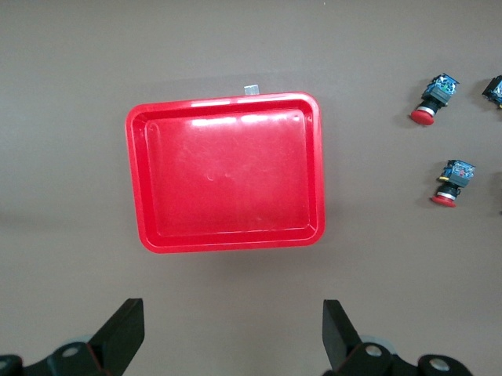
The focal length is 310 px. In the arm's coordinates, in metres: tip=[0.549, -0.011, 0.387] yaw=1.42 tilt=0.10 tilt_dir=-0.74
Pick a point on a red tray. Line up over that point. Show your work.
Red tray: at (227, 168)
Spot straight below the gripper: (259, 188)
Offset right in the image: about -0.057 m
Offset up in the image: about 0.037 m
Image right, in the arm's axes = (cos(yaw), sin(yaw)) = (cos(1.42), sin(1.42)) = (0.150, 0.989)
Image up, in the arm's axes = (-sin(yaw), cos(yaw)) = (-0.989, 0.150)
Move = offset right * image right + offset up * image up = -0.057 * (0.150, 0.989) + 0.037 * (-0.989, 0.150) = (-0.045, -0.051) m
Goal = tip + move = (0.549, -0.011) + (-0.045, -0.051) = (0.504, -0.062) m
Length of the move = sqrt((-0.045)^2 + (-0.051)^2) = 0.068 m
Lined up before moving (within 0.02 m)? 0.068 >= 0.02, so no
